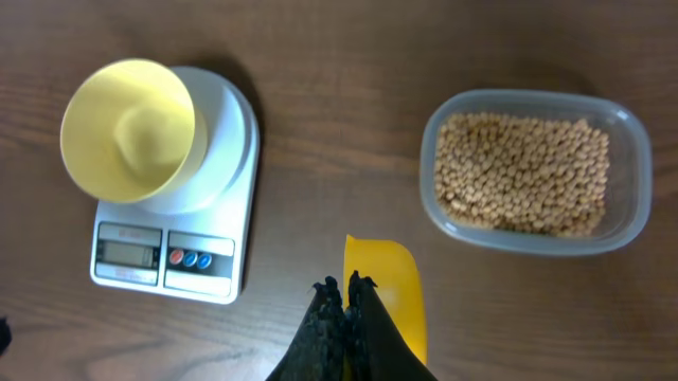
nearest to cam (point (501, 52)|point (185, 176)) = point (185, 176)
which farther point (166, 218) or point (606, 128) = point (166, 218)
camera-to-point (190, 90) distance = 32 centimetres
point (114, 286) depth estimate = 35 centimetres
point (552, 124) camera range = 28 centimetres
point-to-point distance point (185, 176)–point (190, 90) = 9 centimetres
